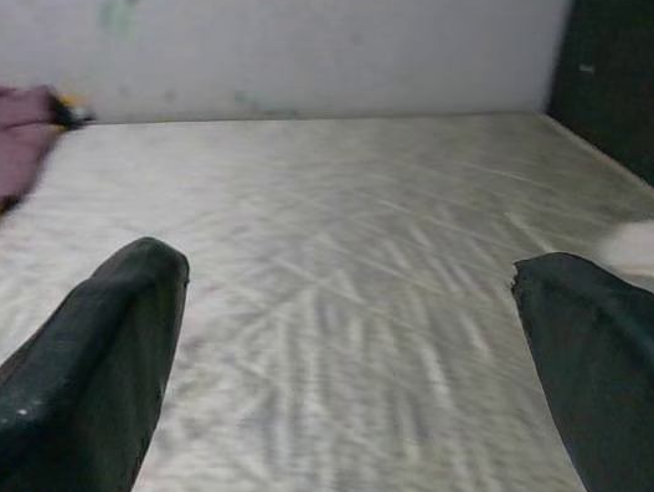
In the comparison between the spot at x=35, y=141 and the spot at x=222, y=240, the closer to the camera is the spot at x=222, y=240.
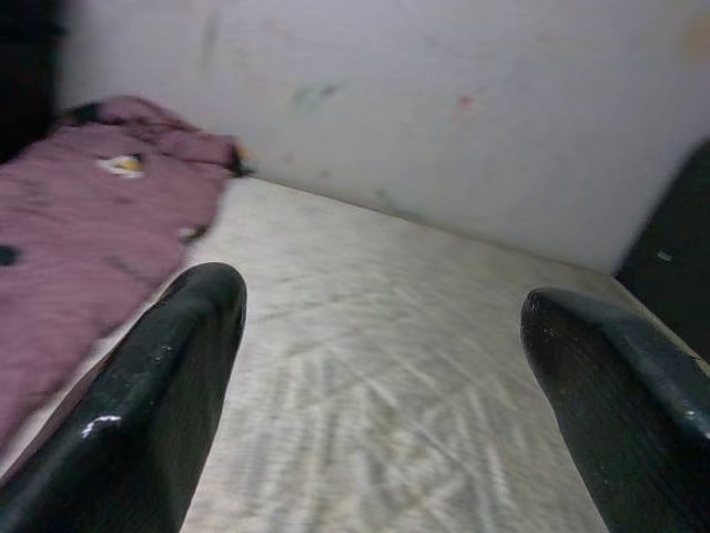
In the comparison between the spot at x=67, y=374 and the mattress at pixel x=376, y=379, the closer to the camera is the spot at x=67, y=374.
